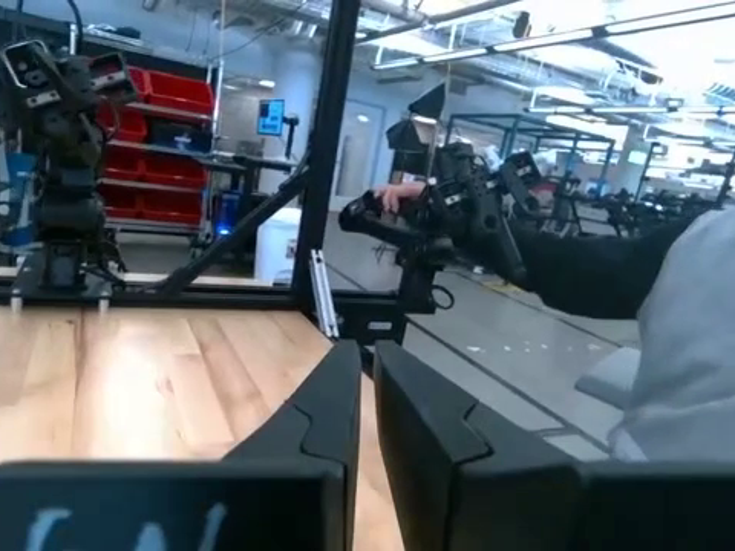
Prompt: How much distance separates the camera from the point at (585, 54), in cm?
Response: Close to 509.8 cm.

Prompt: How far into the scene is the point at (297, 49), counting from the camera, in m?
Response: About 4.758 m from the camera.

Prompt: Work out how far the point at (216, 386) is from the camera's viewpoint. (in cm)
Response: It's 52.1 cm away.

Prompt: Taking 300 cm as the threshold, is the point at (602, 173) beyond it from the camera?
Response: Yep.

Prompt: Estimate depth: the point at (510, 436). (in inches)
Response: I'd estimate 2.6 in.

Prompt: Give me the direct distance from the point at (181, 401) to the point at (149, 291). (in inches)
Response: Roughly 11.0 in.

